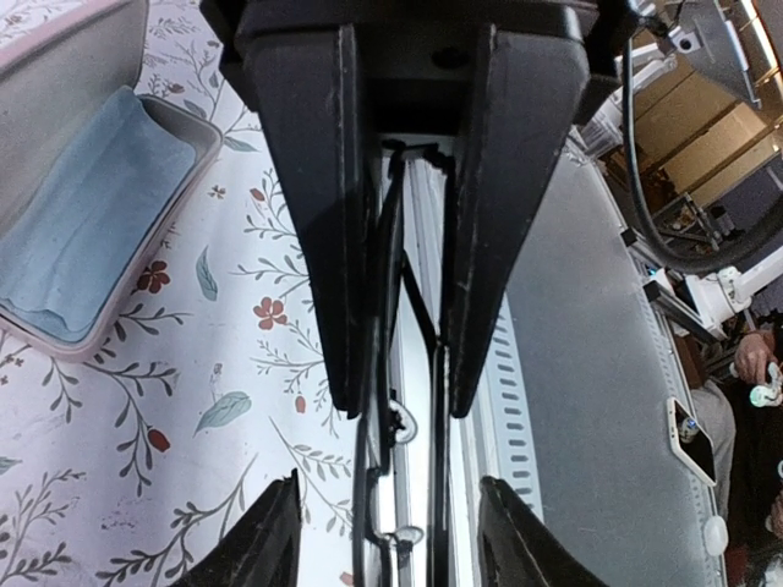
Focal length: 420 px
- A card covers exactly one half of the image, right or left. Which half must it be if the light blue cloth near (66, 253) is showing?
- Right
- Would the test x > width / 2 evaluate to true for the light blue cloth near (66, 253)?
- No
